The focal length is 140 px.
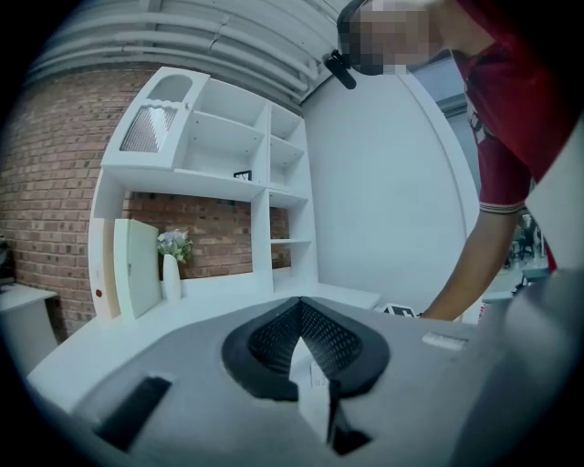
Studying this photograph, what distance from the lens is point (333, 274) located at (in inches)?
41.02

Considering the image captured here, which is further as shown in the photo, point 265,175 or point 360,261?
point 360,261

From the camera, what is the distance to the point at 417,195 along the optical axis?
602 mm

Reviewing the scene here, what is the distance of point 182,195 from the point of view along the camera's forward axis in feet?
2.055

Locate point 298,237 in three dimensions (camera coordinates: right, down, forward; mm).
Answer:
(27, 37, 861)

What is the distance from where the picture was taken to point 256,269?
2.332 feet

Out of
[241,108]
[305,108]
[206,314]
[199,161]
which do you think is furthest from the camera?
[305,108]

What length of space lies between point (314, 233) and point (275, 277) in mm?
370

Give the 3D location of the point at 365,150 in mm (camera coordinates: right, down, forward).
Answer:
(505, -583, 836)

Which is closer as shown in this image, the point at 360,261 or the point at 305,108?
the point at 360,261

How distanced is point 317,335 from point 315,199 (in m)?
1.202

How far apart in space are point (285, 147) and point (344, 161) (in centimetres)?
49.1

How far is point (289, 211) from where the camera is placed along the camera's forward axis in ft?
3.083

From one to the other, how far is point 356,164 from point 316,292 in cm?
89.7

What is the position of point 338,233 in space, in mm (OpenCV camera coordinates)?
(338, 17, 1018)

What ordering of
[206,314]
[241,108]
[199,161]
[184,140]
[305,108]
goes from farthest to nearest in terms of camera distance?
1. [305,108]
2. [241,108]
3. [199,161]
4. [184,140]
5. [206,314]

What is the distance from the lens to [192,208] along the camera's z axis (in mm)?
656

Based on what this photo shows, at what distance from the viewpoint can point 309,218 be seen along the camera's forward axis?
0.787 m

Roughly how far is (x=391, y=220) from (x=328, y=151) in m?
0.791

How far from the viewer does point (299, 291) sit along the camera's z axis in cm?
62.2

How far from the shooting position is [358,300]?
48.4 centimetres

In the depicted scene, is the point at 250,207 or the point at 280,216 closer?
the point at 250,207

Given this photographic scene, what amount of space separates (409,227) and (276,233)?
0.845 metres
